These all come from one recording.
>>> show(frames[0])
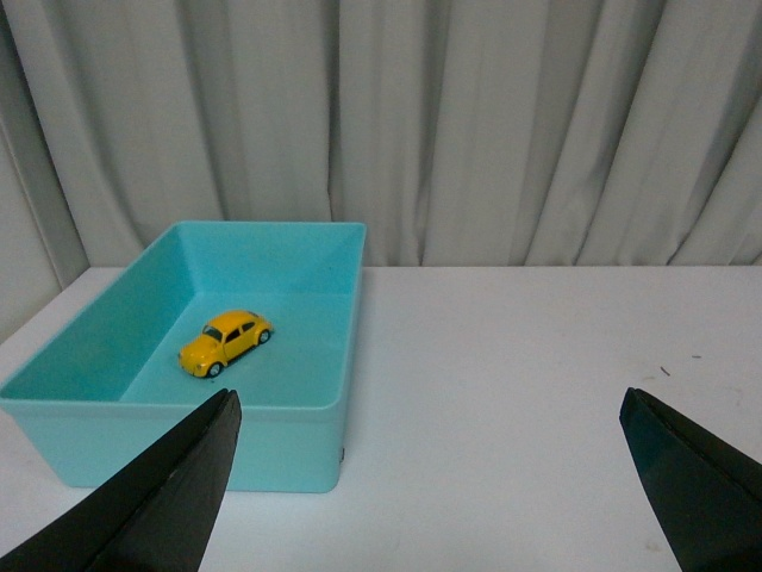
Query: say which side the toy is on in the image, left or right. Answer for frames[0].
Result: left
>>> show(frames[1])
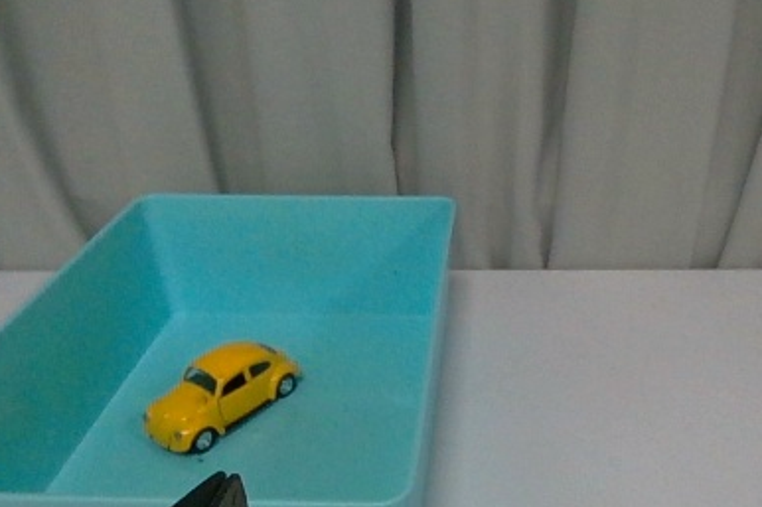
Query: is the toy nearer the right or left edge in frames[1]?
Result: left
